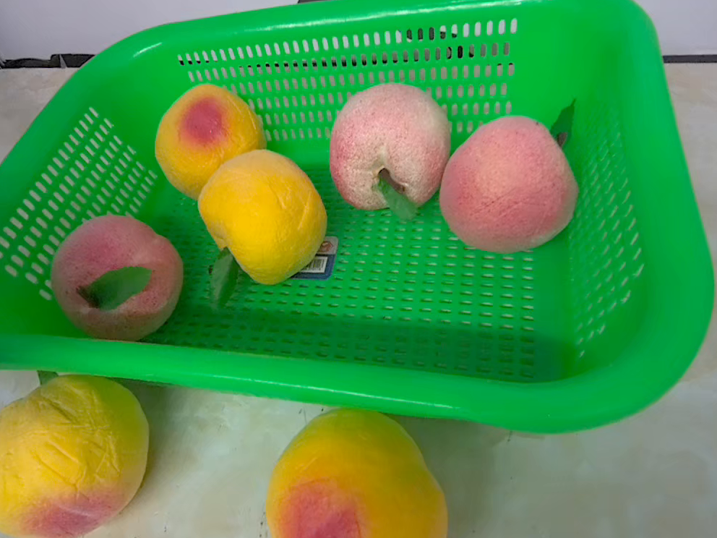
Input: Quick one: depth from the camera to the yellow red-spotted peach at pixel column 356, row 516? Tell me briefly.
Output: 17.5 centimetres.
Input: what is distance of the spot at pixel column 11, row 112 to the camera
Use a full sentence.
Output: The camera is 56.8 centimetres from the spot at pixel column 11, row 112.
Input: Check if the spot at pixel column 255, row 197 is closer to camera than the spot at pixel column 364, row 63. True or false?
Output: True.
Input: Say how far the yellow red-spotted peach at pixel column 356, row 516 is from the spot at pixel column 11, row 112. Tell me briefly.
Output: Roughly 61.4 centimetres in a straight line.
